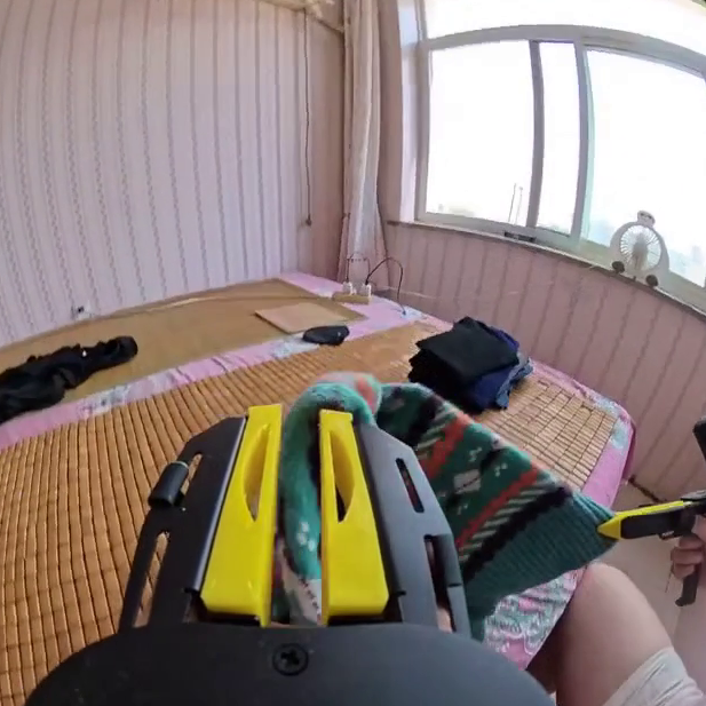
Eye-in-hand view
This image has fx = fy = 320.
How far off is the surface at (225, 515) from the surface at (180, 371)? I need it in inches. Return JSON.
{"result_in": 32.1}
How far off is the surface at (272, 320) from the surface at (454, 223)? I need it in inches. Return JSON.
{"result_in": 46.6}
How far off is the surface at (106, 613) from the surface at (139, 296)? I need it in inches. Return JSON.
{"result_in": 58.4}
